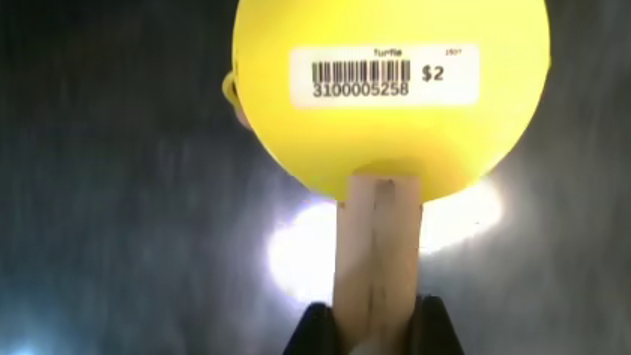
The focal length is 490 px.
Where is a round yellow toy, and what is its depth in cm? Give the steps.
Pixel: (386, 80)
Opposite edges: (233, 43), (549, 43)
Size in the image = 549 - 233 = 316 px
Real size: about 5.9 cm
Depth = focal length * real size / size in the image = 490 * 5.9 / 316 = 9.1 cm
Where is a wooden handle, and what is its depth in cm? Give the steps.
Pixel: (380, 212)
Opposite edges: (334, 300), (413, 305)
Size in the image = sqrt((413 - 334)^2 + (305 - 300)^2) = 79 px
Real size: about 1.5 cm
Depth = focal length * real size / size in the image = 490 * 1.5 / 79 = 9.3 cm
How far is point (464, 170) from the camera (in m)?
0.092
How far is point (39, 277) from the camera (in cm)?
25.9
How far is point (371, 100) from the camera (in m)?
0.092
